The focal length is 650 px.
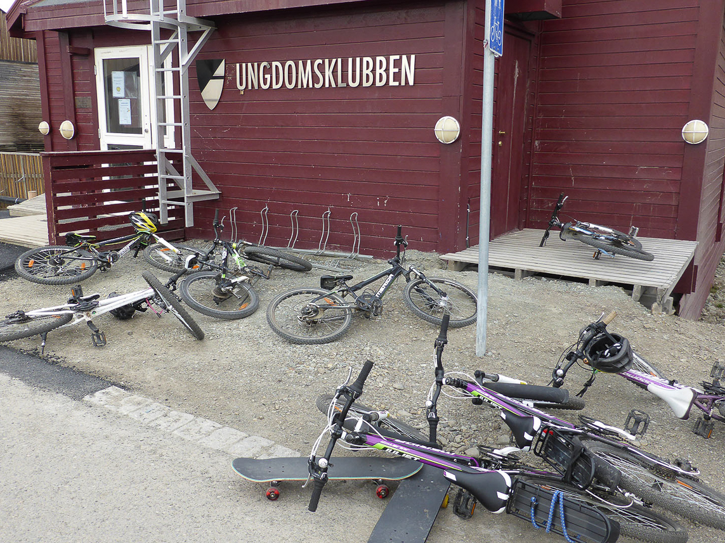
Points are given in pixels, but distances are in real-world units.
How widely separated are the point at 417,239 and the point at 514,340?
2.45 meters

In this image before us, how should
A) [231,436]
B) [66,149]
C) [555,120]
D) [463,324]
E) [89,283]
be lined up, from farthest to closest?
1. [66,149]
2. [555,120]
3. [89,283]
4. [463,324]
5. [231,436]

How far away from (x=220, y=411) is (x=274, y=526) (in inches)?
57.1

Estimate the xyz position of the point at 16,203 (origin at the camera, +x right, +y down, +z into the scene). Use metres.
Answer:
(-8.27, -1.64, 15.29)

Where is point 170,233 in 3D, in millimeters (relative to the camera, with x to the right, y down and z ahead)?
(-2783, -553, 9337)

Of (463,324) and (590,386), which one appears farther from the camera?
(463,324)

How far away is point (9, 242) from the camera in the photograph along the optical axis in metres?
8.95

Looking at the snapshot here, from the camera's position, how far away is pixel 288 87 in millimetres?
8361

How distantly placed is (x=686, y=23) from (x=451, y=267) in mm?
4090

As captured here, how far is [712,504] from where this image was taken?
320 centimetres

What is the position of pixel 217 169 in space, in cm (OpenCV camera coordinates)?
(-206, -145, 916)

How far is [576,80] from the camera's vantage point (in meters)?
8.72

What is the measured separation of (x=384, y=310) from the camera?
6.24m

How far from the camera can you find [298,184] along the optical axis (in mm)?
8567

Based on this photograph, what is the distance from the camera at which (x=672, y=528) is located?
3098 millimetres

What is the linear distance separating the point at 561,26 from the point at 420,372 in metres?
5.80

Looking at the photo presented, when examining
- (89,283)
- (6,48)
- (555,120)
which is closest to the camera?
(89,283)

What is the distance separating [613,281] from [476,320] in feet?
6.13

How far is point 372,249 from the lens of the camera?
26.8 ft

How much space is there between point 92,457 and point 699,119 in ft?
24.9

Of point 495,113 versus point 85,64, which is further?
point 85,64

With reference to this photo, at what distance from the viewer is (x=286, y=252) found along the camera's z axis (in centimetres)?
797

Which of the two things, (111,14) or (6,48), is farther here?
(6,48)
